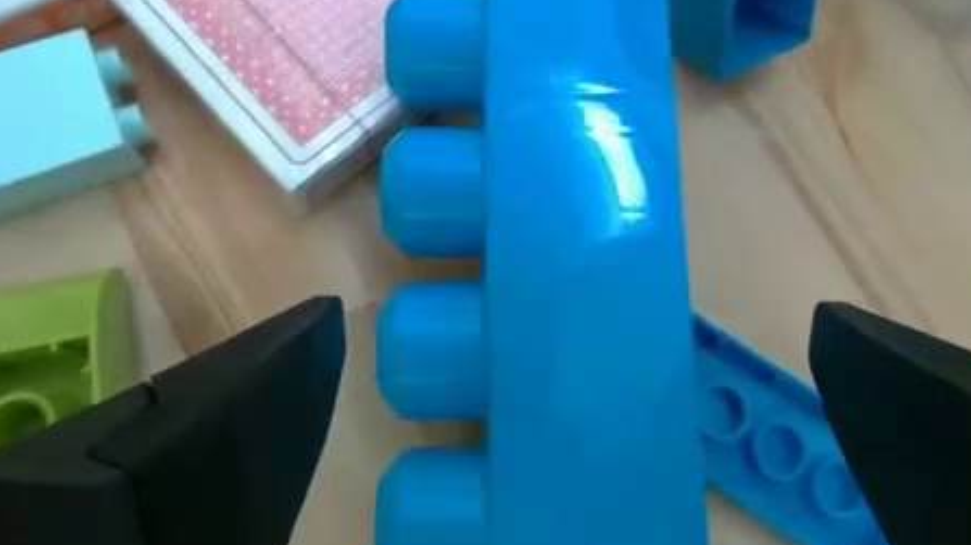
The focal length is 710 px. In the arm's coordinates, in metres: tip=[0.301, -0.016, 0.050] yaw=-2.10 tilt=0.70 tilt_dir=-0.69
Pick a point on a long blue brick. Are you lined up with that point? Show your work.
Long blue brick: pixel (570, 229)
Going straight down, the gripper lands at: (556, 347)
Gap right in the image ≈ 0.002 m
Gap up in the image ≈ 0.022 m
Image right, in the arm's axes = (cos(yaw), sin(yaw)) = (cos(-2.10), sin(-2.10)) = (-0.505, -0.863)
Image up, in the arm's axes = (-sin(yaw), cos(yaw)) = (0.863, -0.505)
Move = gap right × image right + gap up × image up = 0.002 × (-0.505, -0.863) + 0.022 × (0.863, -0.505) = (0.018, -0.013) m
Goal = tip + move = (0.301, -0.016) + (0.018, -0.013) = (0.319, -0.029) m
Length of the move = √(0.018² + (-0.013)²) = 0.022 m
Lined up (within 0.02 m)? 0.022 ≥ 0.02, so no
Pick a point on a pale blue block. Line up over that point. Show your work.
Pale blue block: pixel (29, 129)
Going straight down, the gripper lands at: (556, 347)
Gap right in the image ≈ -0.113 m
Gap up in the image ≈ 0.049 m
Image right, in the arm's axes = (cos(yaw), sin(yaw)) = (cos(-2.10), sin(-2.10)) = (-0.505, -0.863)
Image up, in the arm's axes = (-sin(yaw), cos(yaw)) = (0.863, -0.505)
Move = gap right × image right + gap up × image up = -0.113 × (-0.505, -0.863) + 0.049 × (0.863, -0.505) = (0.099, 0.073) m
Goal = tip + move = (0.301, -0.016) + (0.099, 0.073) = (0.400, 0.057) m
Length of the move = √(0.099² + 0.073²) = 0.123 m
Lined up before moving (within 0.02 m)? 0.123 ≥ 0.02, so no
